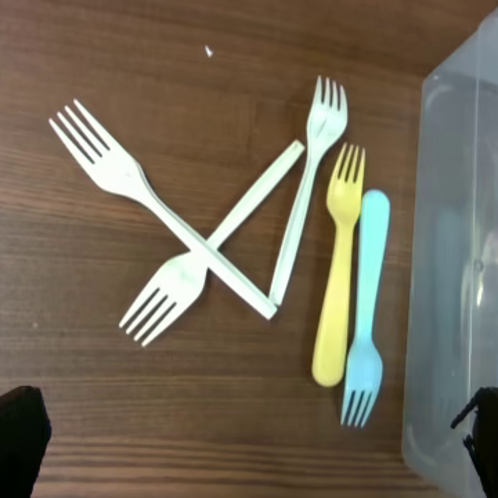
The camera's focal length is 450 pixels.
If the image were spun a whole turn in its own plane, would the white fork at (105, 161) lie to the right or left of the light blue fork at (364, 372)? left
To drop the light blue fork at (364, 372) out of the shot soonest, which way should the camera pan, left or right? left
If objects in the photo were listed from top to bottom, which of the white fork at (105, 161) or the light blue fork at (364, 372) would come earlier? the white fork
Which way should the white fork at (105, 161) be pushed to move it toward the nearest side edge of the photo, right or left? left
